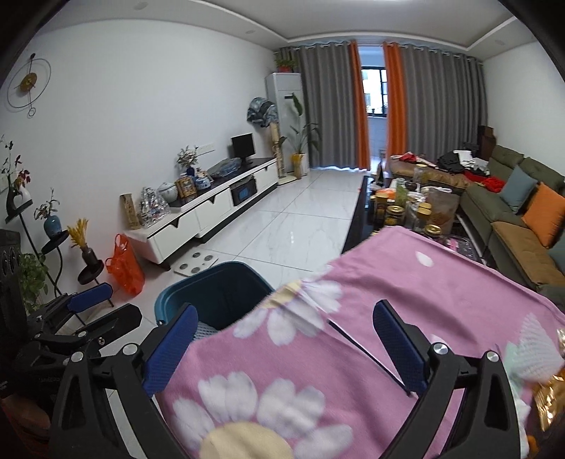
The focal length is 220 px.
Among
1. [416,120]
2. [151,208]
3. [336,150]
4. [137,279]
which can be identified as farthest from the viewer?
[336,150]

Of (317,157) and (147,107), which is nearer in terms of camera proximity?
(147,107)

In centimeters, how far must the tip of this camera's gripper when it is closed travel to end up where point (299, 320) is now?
11.5

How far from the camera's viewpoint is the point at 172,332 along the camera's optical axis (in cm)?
7.9

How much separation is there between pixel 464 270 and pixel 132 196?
6.665 feet

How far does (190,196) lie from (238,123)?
1446 millimetres

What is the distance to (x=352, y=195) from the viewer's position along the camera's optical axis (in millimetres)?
2527

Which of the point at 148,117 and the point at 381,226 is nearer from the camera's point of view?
the point at 381,226

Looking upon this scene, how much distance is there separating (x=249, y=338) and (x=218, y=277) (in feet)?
0.746

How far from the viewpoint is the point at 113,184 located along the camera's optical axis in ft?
4.215

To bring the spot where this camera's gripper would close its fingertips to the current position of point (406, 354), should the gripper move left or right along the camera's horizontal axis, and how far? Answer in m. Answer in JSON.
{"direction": "right", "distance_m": 0.048}

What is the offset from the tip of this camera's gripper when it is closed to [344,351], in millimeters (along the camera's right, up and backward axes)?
(59, -70, -64)

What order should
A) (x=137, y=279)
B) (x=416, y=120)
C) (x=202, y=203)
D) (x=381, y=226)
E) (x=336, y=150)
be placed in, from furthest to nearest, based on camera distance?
(x=336, y=150) → (x=416, y=120) → (x=202, y=203) → (x=137, y=279) → (x=381, y=226)

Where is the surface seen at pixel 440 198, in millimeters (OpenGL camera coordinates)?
(755, 226, -835)

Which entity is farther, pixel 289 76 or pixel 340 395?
pixel 289 76

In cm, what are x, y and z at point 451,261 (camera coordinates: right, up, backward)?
(27.3, -2.6, -27.8)

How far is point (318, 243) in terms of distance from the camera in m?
1.716

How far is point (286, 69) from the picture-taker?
2.684 m

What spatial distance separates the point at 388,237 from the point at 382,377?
0.257m

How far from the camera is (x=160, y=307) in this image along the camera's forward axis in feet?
1.056

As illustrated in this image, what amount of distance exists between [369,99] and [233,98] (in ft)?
7.328

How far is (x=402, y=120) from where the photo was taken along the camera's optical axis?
2679mm

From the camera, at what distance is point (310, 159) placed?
3.691 metres

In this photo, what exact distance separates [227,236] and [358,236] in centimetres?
131.1

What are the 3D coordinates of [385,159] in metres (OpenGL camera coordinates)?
(1.771, 1.512, -3.316)

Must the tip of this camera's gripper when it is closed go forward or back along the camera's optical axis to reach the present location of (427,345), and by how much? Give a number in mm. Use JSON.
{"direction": "back", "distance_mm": 65}

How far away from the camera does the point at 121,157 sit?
4.215 ft
